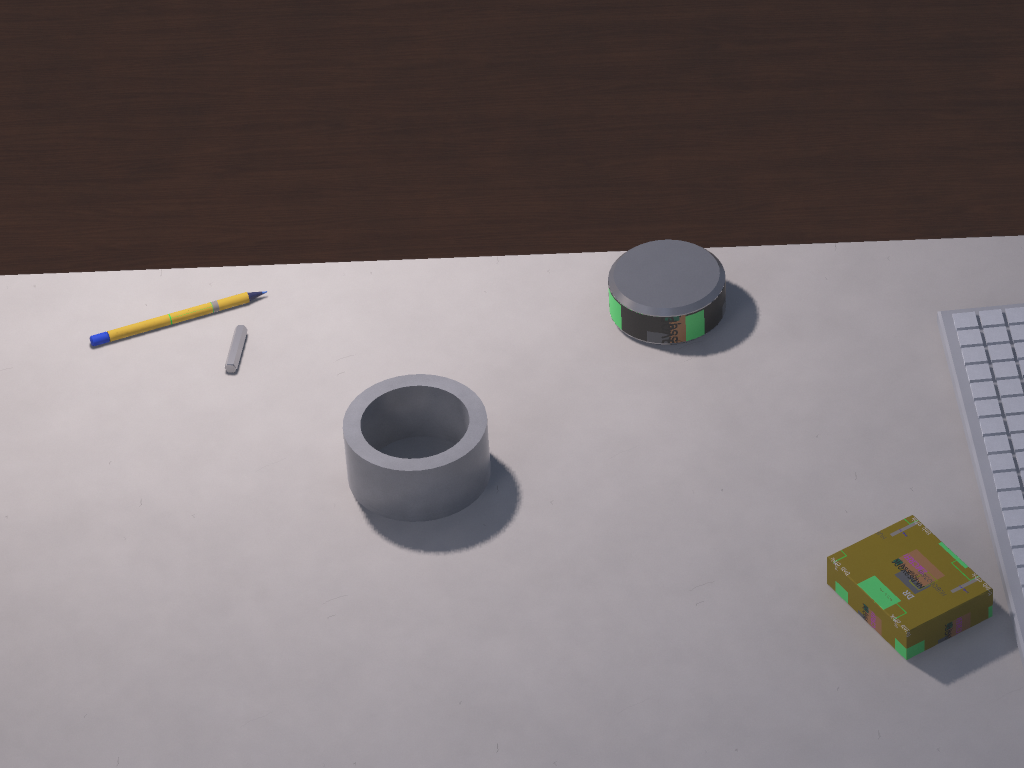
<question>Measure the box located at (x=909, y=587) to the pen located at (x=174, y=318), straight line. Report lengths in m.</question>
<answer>Approximately 0.61 meters.</answer>
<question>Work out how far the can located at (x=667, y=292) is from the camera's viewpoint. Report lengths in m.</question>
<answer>I'd estimate 3.20 meters.</answer>
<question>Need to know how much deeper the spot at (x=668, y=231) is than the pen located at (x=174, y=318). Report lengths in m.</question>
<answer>I'd say 1.24 meters.</answer>
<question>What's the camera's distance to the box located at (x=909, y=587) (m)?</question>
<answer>The camera is 2.97 meters from the box located at (x=909, y=587).</answer>
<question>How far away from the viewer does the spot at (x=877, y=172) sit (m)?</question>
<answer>About 4.54 meters.</answer>
